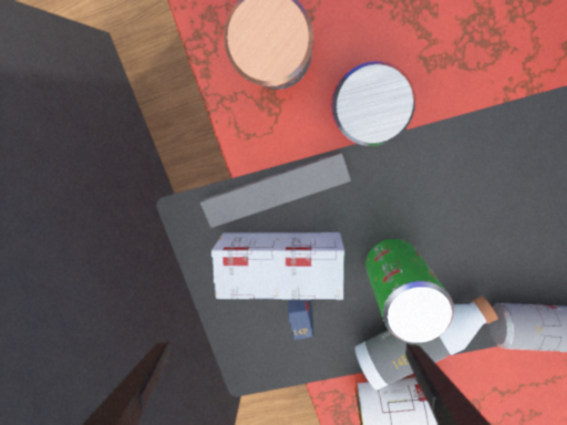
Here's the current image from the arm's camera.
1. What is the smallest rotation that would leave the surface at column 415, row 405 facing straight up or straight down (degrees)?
45
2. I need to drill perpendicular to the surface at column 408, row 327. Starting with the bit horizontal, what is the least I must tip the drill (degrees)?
90
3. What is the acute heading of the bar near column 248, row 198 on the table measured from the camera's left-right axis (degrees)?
20
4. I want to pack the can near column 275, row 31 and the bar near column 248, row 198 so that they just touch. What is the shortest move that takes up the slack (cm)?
8.7
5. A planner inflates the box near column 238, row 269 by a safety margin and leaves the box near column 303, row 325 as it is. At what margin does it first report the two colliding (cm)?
1.2
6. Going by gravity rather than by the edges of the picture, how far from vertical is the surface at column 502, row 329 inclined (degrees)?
1
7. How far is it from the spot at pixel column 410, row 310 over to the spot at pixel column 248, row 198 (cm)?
21.3
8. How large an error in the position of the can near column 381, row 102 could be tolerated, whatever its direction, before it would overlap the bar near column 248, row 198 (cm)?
1.8
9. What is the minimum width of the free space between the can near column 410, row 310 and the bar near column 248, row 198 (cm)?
8.8
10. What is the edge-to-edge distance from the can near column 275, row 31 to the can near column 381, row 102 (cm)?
3.5
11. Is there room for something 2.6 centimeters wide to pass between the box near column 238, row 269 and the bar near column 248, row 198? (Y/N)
N.
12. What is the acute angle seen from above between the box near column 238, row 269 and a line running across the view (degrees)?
1
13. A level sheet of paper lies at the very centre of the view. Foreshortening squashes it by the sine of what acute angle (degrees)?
73
